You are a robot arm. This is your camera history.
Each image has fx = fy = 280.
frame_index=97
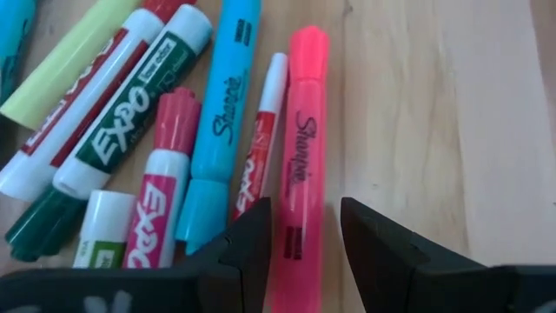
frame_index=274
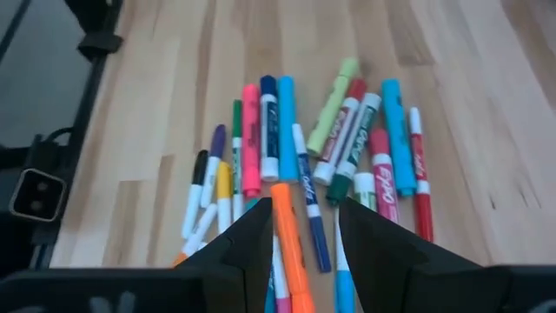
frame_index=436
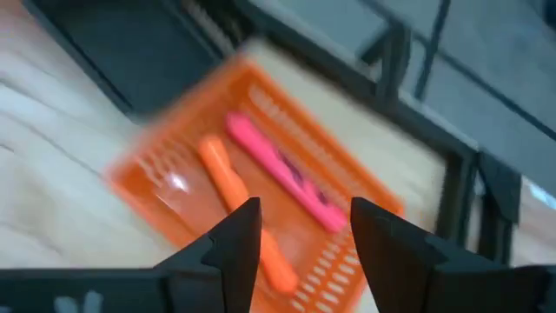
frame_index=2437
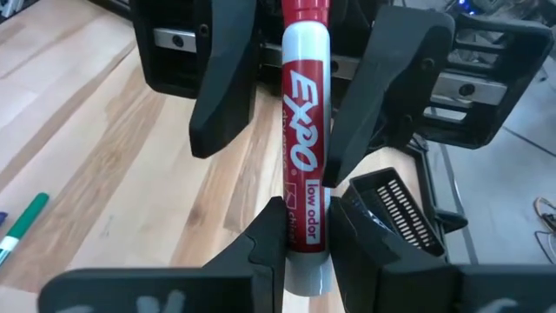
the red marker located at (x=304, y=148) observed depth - 9.3 centimetres.
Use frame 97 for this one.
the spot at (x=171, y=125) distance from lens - 11.2 centimetres.
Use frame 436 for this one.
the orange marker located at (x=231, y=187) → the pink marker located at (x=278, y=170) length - 3.9 centimetres.
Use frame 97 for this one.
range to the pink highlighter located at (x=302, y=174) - 10.9 centimetres.
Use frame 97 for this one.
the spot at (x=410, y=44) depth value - 14.2 centimetres.
